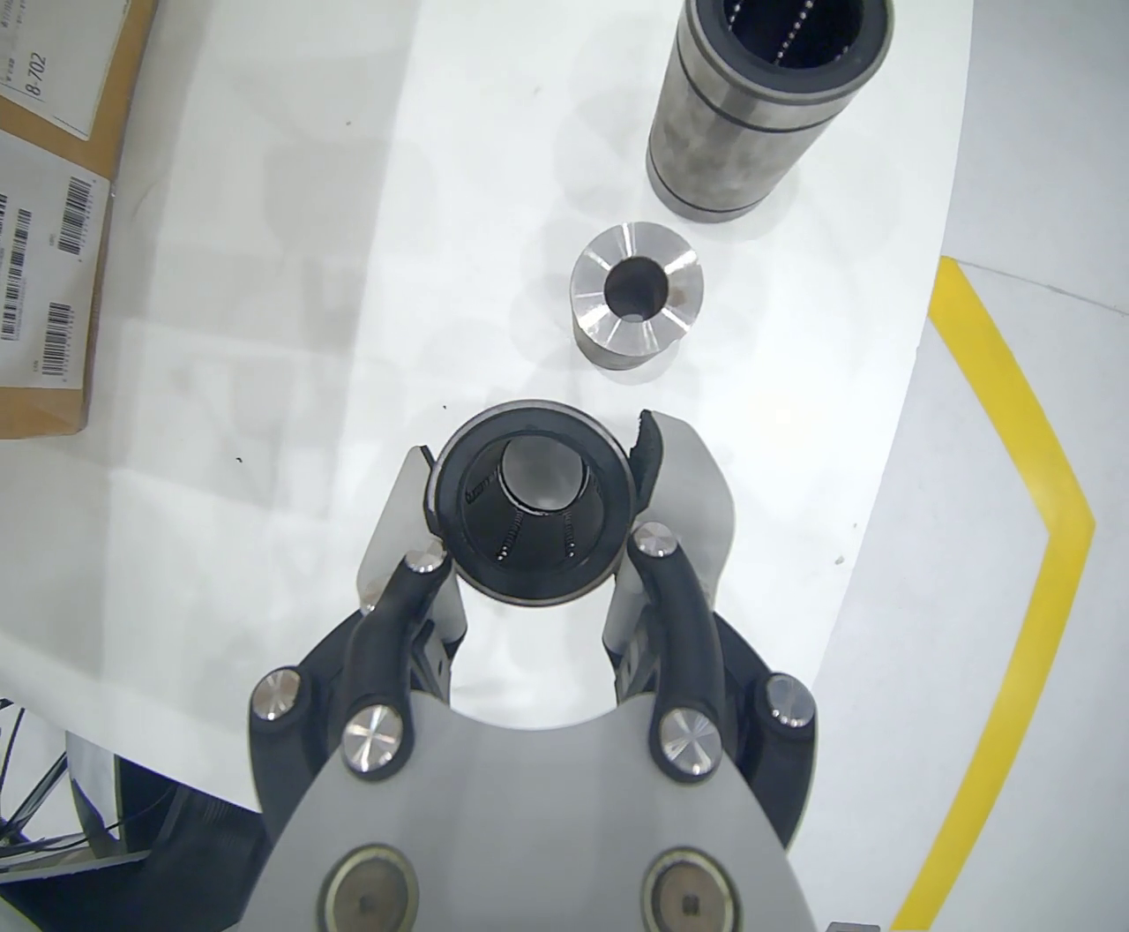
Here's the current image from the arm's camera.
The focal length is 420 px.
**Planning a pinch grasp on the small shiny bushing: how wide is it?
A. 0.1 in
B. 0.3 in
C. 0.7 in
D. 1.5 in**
D

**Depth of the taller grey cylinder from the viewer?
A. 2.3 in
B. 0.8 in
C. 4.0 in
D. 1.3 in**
C

